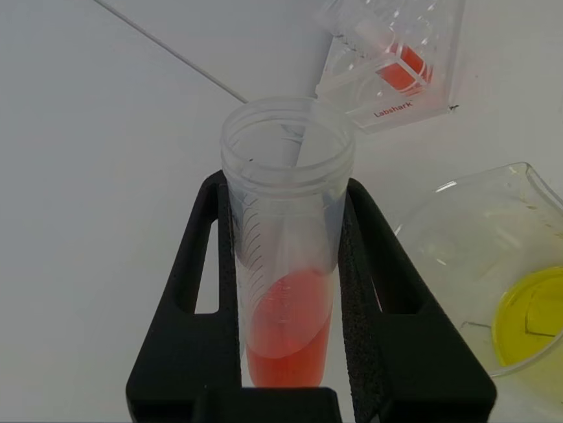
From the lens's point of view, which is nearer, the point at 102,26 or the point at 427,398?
the point at 427,398

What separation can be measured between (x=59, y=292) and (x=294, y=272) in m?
0.27

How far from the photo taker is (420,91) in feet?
1.09

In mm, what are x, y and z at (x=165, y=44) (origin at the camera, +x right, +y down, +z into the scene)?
(-112, -160, 387)

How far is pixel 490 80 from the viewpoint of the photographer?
0.33 meters

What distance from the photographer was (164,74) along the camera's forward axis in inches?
15.18

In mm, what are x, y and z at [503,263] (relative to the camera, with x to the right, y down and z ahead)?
(123, 29, 245)

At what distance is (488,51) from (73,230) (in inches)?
14.04

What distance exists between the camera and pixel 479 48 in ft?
1.12

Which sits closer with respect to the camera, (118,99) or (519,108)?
(519,108)

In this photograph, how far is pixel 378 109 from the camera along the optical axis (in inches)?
14.24

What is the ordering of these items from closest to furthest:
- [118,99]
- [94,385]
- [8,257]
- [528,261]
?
[528,261]
[8,257]
[94,385]
[118,99]

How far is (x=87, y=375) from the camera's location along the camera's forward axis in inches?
12.70

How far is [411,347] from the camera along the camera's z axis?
0.07m

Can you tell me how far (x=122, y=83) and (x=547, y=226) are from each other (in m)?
0.34

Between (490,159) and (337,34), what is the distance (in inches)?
5.55

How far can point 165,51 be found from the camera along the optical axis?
388mm
